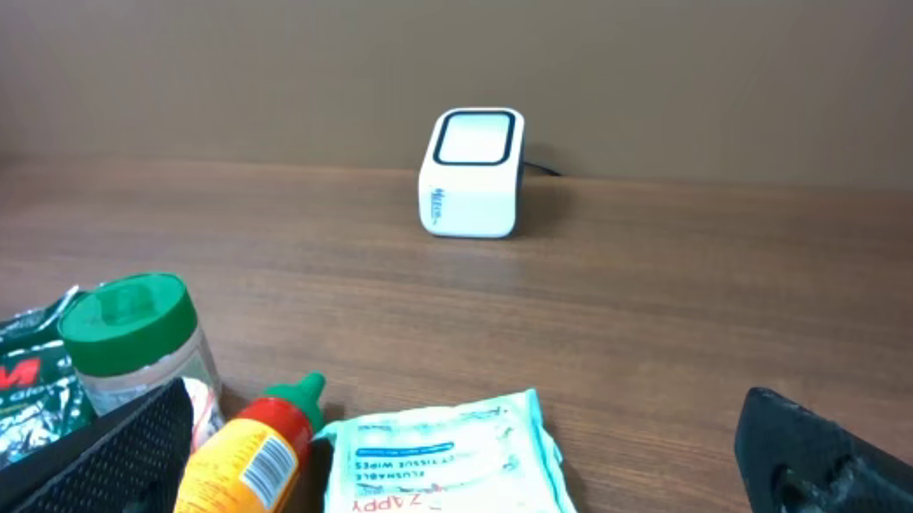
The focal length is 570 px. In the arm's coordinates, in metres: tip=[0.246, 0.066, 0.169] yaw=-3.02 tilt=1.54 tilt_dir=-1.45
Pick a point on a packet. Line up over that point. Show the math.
Packet: at (456, 463)
Where the gripper would land: below the image
Offset right in the image ~ -0.015 m
Offset up in the image ~ 0.121 m
Image right, in the arm's axes = (cos(yaw), sin(yaw)) = (cos(-3.02), sin(-3.02)) = (-0.993, -0.121)
Image up, in the arm's axes = (-sin(yaw), cos(yaw)) = (0.121, -0.993)
Move = offset right * image right + offset up * image up = -0.015 * (-0.993, -0.121) + 0.121 * (0.121, -0.993) = (0.030, -0.118) m
Target = tip + move = (0.246, 0.066) + (0.030, -0.118) = (0.276, -0.052) m
Length of the move = sqrt(0.030**2 + (-0.118)**2) = 0.122 m
Lined up before the move (within 0.02 m)? 0.122 >= 0.02, so no
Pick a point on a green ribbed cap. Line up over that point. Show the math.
Green ribbed cap: at (126, 325)
Where the gripper would land: below the image
Offset right in the image ~ -0.187 m
Offset up in the image ~ 0.168 m
Image right, in the arm's axes = (cos(yaw), sin(yaw)) = (cos(-3.02), sin(-3.02)) = (-0.993, -0.121)
Image up, in the arm's axes = (-sin(yaw), cos(yaw)) = (0.121, -0.993)
Move = offset right * image right + offset up * image up = -0.187 * (-0.993, -0.121) + 0.168 * (0.121, -0.993) = (0.206, -0.144) m
Target = tip + move = (0.246, 0.066) + (0.206, -0.144) = (0.452, -0.078) m
Length of the move = sqrt(0.206**2 + (-0.144)**2) = 0.251 m
Lined up before the move (within 0.02 m)? 0.251 >= 0.02, so no
